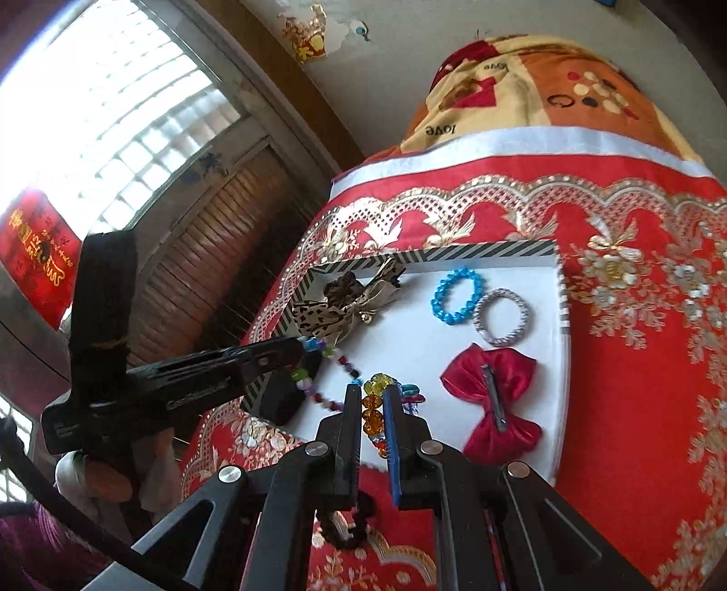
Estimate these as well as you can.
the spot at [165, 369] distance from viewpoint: 120 millimeters
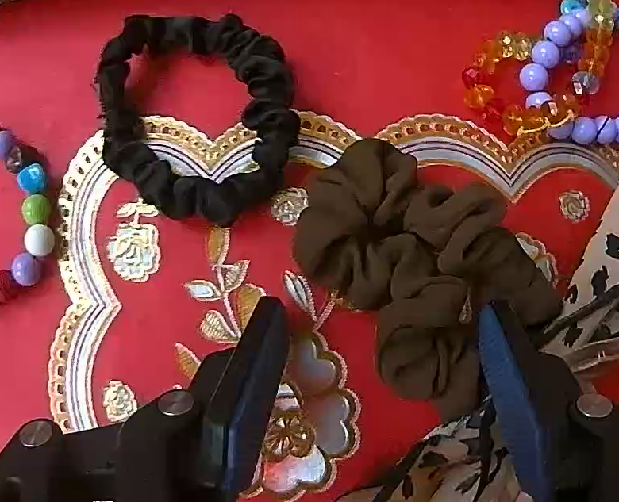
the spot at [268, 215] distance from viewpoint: 140 millimeters
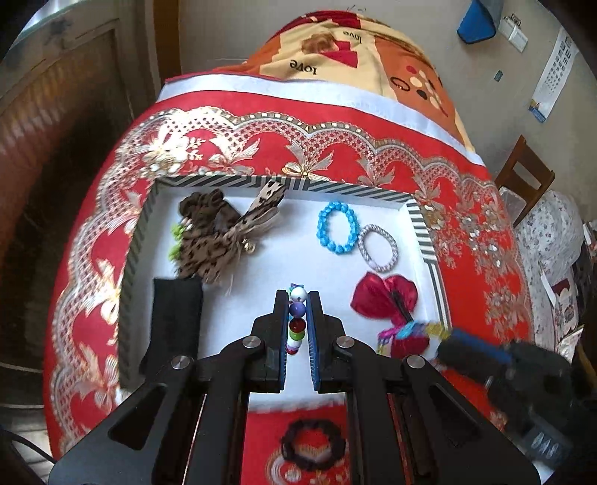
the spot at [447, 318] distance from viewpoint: 210 millimeters
